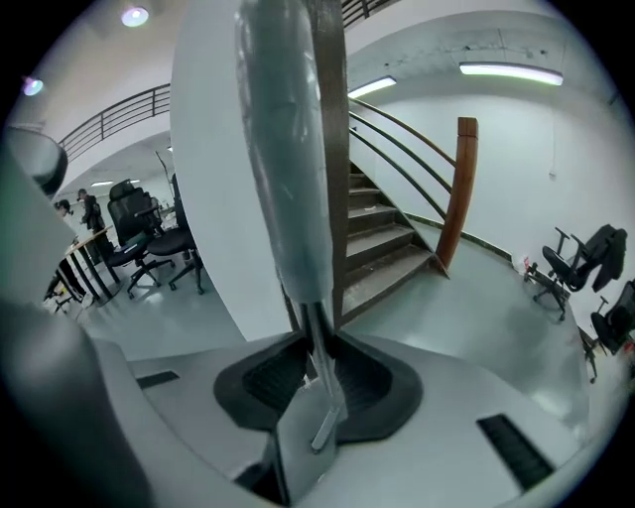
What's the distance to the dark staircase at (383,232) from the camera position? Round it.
approximately 114 cm
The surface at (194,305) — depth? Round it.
approximately 87 cm
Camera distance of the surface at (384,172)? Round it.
approximately 258 cm
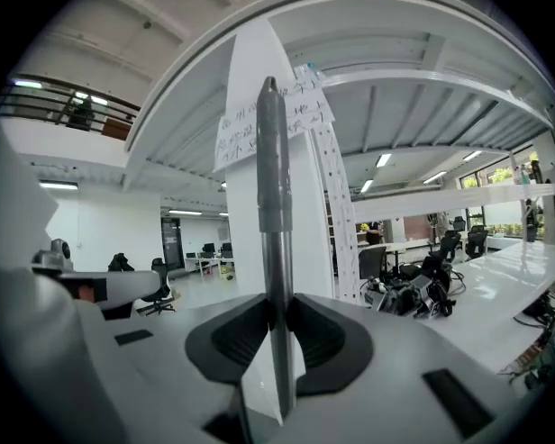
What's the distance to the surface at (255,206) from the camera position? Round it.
approximately 28 cm
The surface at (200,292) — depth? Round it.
approximately 315 cm
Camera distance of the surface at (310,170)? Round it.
approximately 24 cm
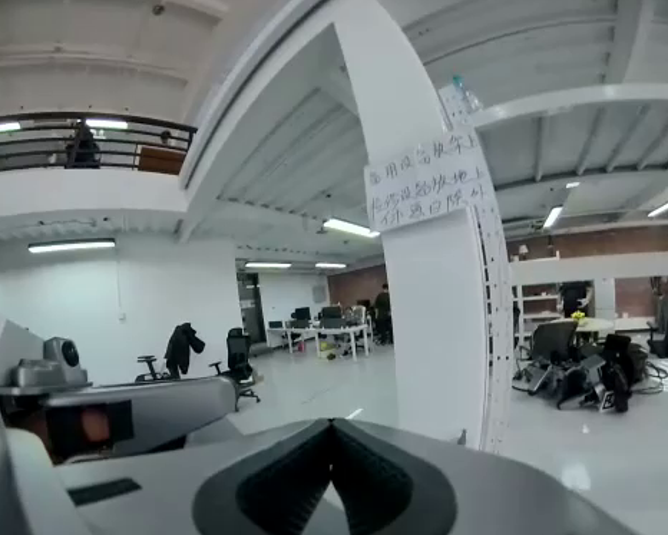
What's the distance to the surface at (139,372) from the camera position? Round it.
approximately 219 cm
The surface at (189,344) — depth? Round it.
approximately 230 cm
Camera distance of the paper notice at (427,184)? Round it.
approximately 46 cm
